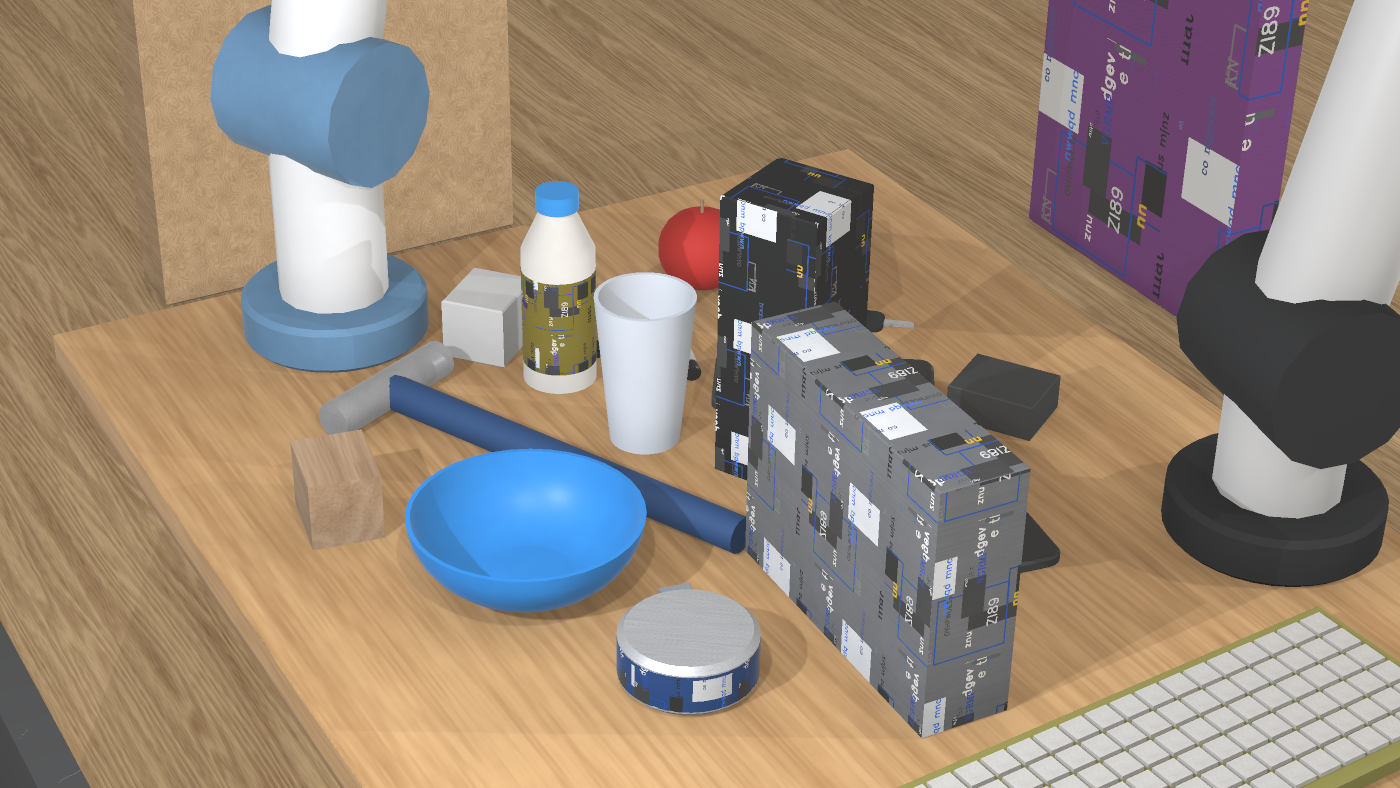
(1) Calculate the distance from the bottle at pixel [558, 294] to the point at [483, 336]. In feet, please. Format: JSON
Solution: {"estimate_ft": 0.3}
(2) From the camera, how far is the block at pixel [484, 318], in feet? Format: JSON
Solution: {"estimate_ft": 5.8}
(3) From the camera's point of view, how much farther is the bottle at pixel [558, 294] than the point at [370, 677], in feet? Format: JSON
Solution: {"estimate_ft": 0.8}
